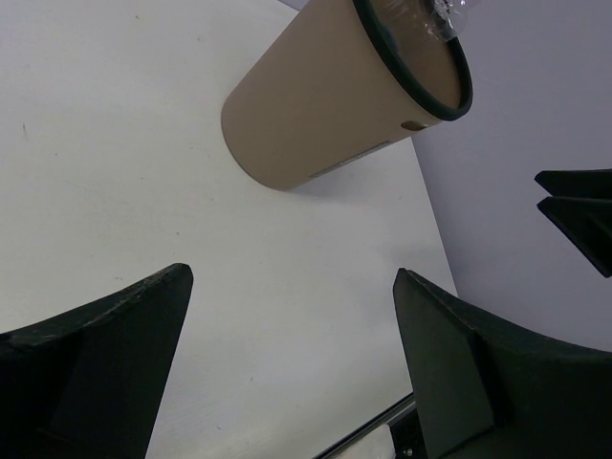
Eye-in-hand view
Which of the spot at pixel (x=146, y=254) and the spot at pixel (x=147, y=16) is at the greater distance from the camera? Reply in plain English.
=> The spot at pixel (x=147, y=16) is the farther one.
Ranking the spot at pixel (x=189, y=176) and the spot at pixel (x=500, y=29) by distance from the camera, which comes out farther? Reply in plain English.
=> The spot at pixel (x=500, y=29) is deeper.
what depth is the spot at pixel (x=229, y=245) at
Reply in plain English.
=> Its depth is about 0.441m.
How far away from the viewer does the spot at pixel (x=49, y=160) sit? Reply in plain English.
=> About 0.335m.
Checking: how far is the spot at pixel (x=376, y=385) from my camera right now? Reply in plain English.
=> Somewhere near 0.545m.
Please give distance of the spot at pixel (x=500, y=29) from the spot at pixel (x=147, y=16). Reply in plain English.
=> Roughly 0.676m.
